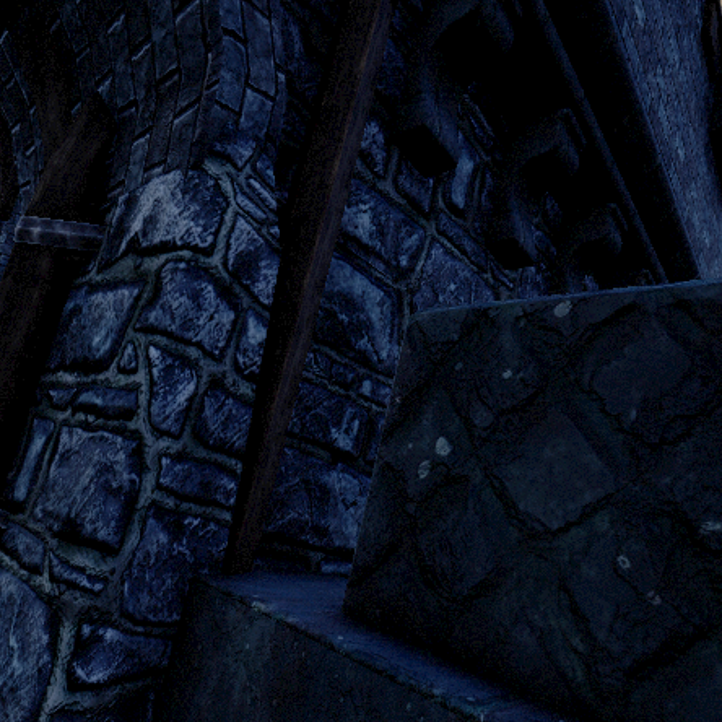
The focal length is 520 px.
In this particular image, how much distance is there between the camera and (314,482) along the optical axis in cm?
221

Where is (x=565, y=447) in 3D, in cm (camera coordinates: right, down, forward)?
(48, 21, 127)

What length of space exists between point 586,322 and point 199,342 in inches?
42.2

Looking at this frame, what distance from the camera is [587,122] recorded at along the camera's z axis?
3.49 meters

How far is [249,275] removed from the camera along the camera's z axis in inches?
67.8

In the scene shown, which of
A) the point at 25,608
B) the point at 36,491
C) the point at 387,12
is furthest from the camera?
the point at 387,12

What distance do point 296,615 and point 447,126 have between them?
93.9 inches

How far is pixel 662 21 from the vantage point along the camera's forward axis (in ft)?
14.5

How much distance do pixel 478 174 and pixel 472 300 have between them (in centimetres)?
74

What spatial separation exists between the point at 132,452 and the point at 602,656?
128 centimetres

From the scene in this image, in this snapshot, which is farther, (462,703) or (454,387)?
(454,387)

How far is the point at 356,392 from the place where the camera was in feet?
7.97

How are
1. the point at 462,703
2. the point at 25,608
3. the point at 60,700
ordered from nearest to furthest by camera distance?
the point at 462,703 < the point at 60,700 < the point at 25,608

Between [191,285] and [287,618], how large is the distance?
1.01 meters

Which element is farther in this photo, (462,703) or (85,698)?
(85,698)

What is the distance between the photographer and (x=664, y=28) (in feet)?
14.7

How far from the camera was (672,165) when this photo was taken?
15.8 ft

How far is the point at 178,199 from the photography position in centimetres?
175

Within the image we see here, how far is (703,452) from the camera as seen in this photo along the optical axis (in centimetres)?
110

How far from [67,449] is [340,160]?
1.44 meters

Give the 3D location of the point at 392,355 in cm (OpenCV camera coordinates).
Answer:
(15, -2, 264)

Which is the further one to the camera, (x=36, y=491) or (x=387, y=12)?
(x=387, y=12)

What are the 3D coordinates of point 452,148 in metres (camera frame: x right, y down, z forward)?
(0.43, -1.02, 2.72)
